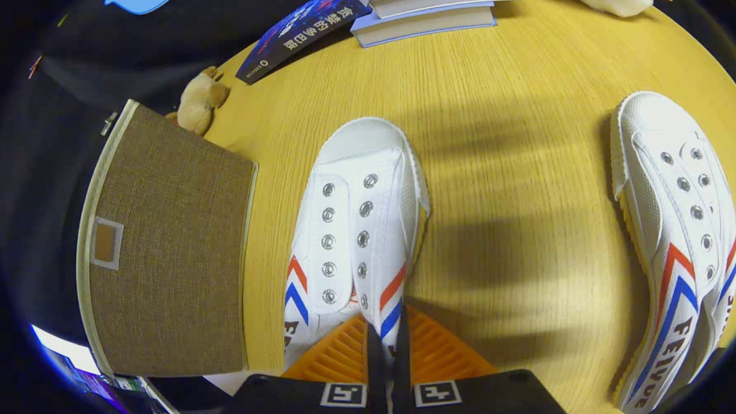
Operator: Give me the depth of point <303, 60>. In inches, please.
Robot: 14in
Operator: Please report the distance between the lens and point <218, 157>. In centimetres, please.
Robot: 25cm
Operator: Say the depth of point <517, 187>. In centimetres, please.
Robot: 16cm
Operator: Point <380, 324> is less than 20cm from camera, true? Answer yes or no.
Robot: Yes
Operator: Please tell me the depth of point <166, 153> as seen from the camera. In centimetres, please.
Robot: 20cm
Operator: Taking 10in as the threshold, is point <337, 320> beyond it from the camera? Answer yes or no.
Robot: No
